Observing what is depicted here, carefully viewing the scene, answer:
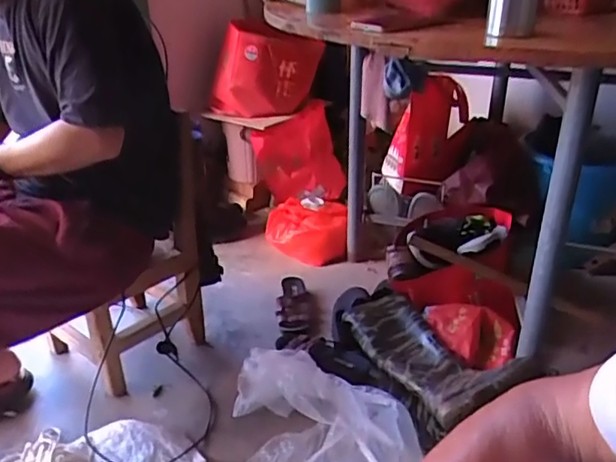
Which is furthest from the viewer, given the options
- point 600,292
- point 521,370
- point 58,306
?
point 600,292

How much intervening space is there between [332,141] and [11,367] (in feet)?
4.071

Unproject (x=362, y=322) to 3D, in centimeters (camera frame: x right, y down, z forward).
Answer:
(13.2, 22.1, 139.3)

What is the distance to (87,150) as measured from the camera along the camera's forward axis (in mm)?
913

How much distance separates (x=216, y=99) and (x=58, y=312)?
1.030 metres

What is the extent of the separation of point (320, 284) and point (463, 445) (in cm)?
136.1

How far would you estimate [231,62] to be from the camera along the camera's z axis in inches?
69.38

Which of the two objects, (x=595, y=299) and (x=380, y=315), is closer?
(x=380, y=315)

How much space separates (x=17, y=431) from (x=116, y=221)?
1.615 ft

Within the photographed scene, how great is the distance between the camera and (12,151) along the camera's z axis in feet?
3.045

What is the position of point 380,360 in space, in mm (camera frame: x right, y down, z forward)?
(163, 292, 1309)

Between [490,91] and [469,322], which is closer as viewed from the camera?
[469,322]

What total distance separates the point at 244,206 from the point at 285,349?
911 millimetres

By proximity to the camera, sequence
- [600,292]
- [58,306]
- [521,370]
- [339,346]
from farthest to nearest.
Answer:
[600,292], [339,346], [521,370], [58,306]

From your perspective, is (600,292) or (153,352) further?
(600,292)

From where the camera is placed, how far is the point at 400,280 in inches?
56.77

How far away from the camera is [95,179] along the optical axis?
1060mm

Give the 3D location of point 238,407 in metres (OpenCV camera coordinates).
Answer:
(-0.146, 0.372, 1.222)

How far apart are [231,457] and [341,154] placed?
117.3cm

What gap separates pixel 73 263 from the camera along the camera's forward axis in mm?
975

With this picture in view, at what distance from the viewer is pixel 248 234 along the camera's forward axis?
6.365 feet

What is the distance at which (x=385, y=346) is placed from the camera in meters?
1.339

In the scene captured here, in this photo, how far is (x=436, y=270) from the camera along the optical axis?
142.7 cm
